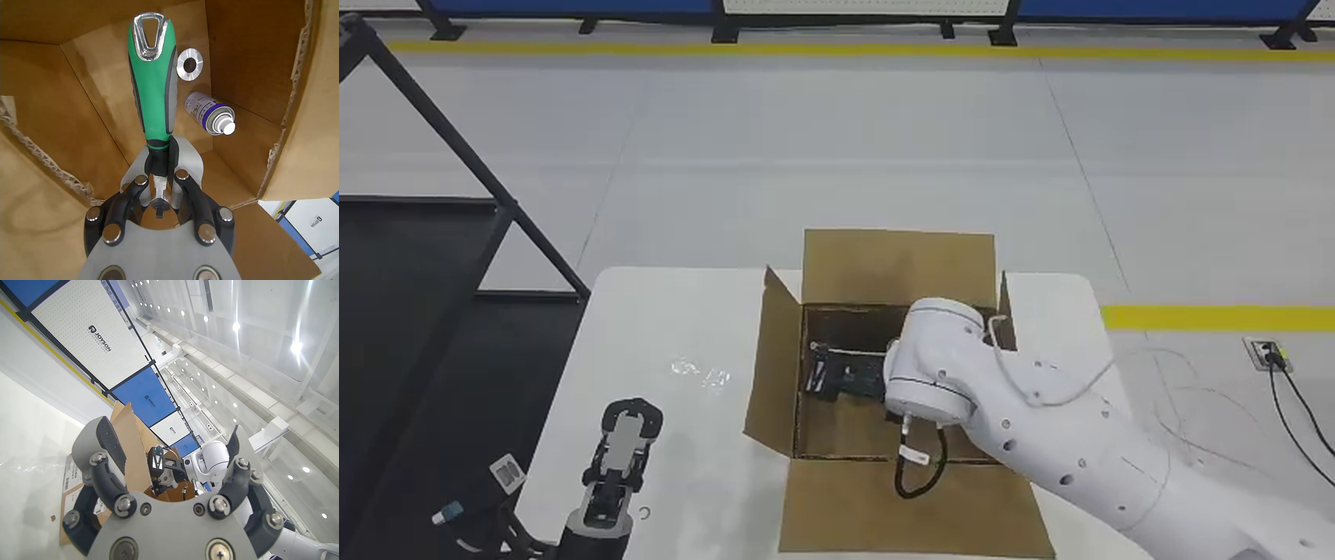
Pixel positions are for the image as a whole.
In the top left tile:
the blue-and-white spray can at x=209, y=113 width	5 cm
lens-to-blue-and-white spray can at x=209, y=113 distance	18 cm
